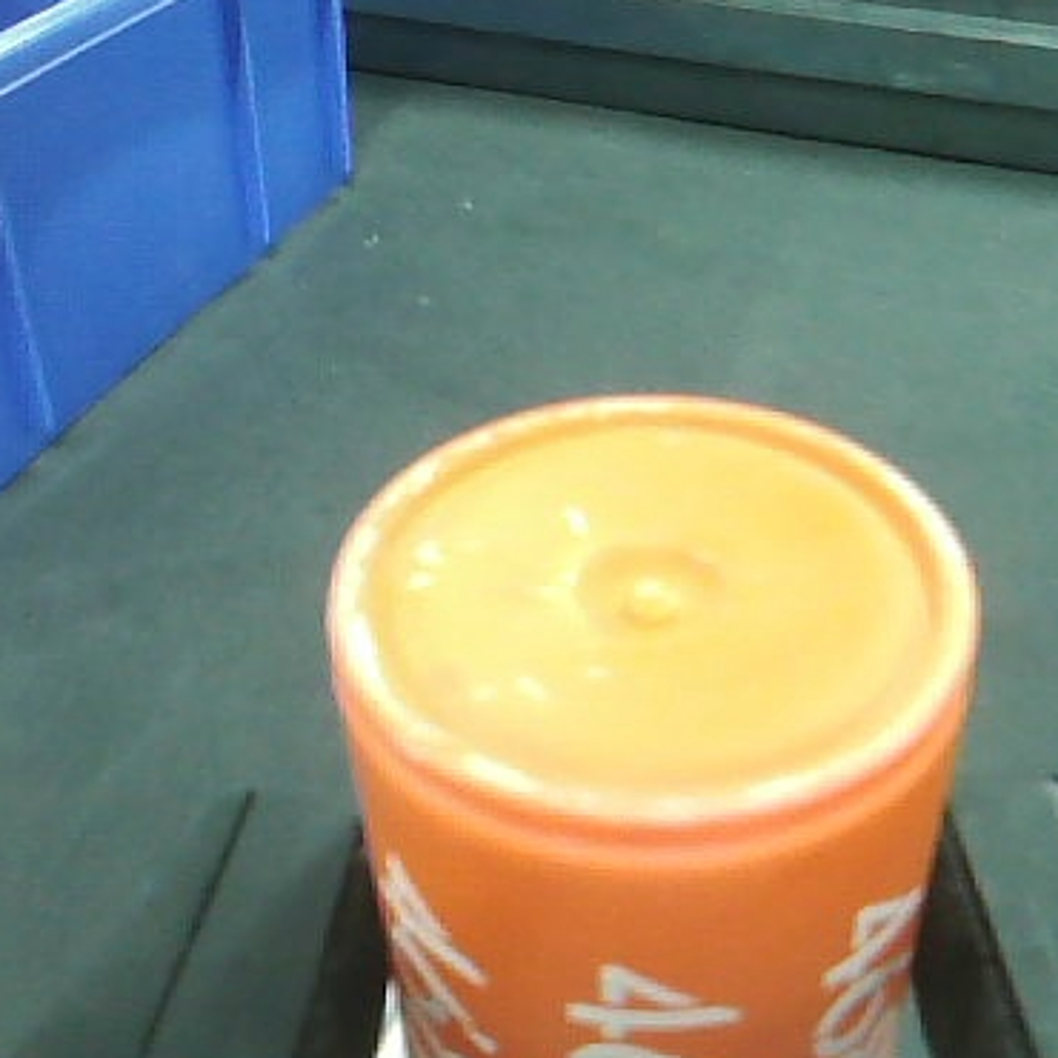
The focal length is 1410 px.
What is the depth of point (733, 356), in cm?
69.4
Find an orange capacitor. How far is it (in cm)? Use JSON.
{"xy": [653, 799], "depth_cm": 7.9}
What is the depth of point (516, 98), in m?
0.947
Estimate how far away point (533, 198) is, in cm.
82.5
